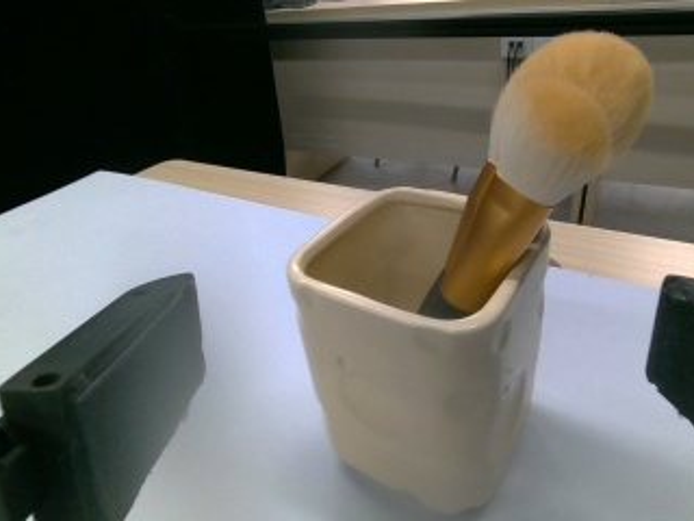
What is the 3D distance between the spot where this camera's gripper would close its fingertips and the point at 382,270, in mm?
112

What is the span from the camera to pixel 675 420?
214mm

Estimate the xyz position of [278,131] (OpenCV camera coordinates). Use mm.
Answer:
(-196, -377, 1388)

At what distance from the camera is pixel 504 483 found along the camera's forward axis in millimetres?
202

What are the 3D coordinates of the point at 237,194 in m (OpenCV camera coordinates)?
(-0.125, -0.077, 0.553)

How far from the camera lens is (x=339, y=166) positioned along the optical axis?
2270mm

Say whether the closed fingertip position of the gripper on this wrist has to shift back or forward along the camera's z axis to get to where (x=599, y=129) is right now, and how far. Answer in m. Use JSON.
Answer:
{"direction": "forward", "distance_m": 0.023}

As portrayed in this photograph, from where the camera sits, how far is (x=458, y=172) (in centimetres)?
201.1

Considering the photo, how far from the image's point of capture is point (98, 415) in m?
0.06

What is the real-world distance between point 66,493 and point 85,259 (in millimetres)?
412

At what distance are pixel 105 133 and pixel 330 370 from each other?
4.528 ft

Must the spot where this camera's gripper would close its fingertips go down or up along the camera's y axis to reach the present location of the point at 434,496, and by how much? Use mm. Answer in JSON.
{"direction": "down", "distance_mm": 84}

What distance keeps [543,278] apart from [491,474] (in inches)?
3.08

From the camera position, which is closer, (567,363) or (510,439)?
(510,439)

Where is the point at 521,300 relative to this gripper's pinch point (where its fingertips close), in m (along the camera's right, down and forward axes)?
(0.040, 0.005, 0.038)

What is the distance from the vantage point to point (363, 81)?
4.935 ft

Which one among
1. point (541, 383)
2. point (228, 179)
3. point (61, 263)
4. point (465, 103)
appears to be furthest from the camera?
point (465, 103)

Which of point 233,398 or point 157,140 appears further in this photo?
point 157,140

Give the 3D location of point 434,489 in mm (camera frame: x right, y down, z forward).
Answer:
(34, 88, 179)

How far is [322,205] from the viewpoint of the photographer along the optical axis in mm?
493

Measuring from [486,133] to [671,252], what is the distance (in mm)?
1101

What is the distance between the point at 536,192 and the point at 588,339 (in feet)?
0.53

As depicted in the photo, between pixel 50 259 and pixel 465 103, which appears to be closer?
pixel 50 259

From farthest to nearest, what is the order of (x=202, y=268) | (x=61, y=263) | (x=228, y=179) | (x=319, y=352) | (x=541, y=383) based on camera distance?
(x=228, y=179) > (x=61, y=263) > (x=202, y=268) > (x=541, y=383) > (x=319, y=352)

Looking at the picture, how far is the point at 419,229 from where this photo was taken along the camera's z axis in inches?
8.44

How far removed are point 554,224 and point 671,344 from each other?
34.6 cm

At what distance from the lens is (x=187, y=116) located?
1386 millimetres
